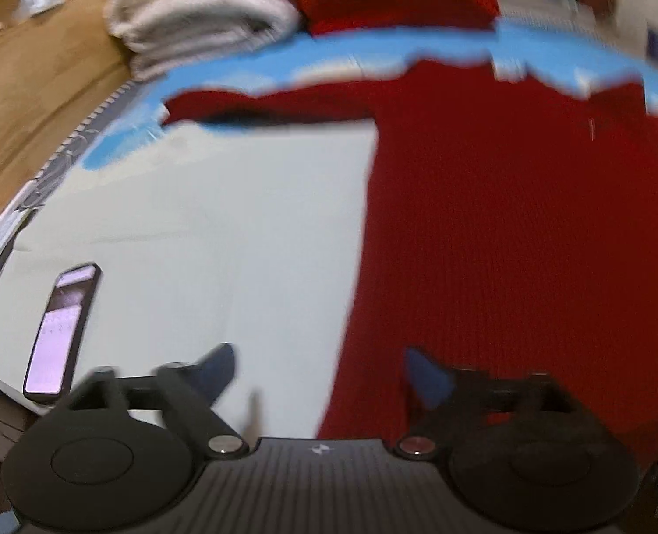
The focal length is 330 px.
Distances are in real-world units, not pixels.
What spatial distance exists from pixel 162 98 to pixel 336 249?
0.69m

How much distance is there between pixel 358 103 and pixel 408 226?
8.68 inches

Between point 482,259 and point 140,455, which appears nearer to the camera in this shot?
point 140,455

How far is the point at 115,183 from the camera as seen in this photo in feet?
1.42

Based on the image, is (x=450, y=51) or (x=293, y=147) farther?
(x=450, y=51)

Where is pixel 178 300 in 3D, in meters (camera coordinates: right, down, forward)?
(-0.130, 0.029, 0.265)

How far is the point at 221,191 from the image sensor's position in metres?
0.35

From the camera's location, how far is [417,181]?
0.28 meters

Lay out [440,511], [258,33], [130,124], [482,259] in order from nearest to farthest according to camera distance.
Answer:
1. [440,511]
2. [482,259]
3. [130,124]
4. [258,33]

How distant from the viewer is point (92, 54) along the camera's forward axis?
668 mm

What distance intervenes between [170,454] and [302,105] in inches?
18.09

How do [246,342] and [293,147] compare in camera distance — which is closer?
[246,342]

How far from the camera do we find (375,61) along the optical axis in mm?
572

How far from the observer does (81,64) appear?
638mm

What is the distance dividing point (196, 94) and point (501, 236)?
540mm

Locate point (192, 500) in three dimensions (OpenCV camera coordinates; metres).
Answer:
(-0.023, 0.040, 0.043)

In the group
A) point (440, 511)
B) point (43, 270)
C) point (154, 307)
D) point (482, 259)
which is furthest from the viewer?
point (43, 270)

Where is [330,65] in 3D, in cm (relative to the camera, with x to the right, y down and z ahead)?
(0.4, -41.3, 58.5)

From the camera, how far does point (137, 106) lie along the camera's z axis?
675 millimetres

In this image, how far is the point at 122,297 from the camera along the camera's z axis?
11.09 inches

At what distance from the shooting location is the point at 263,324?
0.24 metres

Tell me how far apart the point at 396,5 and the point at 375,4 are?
0.06 meters

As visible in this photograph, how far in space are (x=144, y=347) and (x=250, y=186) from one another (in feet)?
0.67
